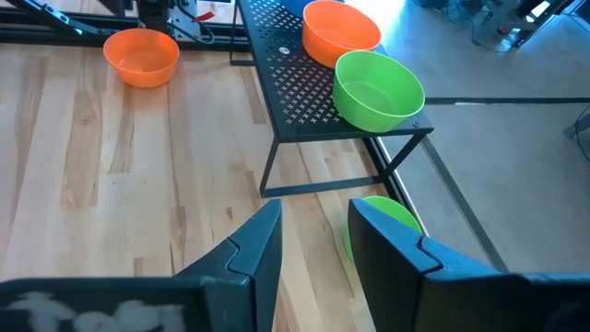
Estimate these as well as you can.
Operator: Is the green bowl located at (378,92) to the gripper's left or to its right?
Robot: Right
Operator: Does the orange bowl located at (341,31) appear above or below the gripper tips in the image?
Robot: Above
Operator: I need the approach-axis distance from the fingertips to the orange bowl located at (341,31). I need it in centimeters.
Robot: About 41.2 cm
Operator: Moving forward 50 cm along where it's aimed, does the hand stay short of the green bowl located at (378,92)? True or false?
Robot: False
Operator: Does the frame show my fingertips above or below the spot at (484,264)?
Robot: Above
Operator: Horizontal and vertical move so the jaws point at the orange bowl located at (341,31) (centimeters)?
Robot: 6.3 cm to the right and 8.4 cm up
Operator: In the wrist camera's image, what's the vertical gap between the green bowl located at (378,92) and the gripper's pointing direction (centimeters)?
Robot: 0.1 cm up
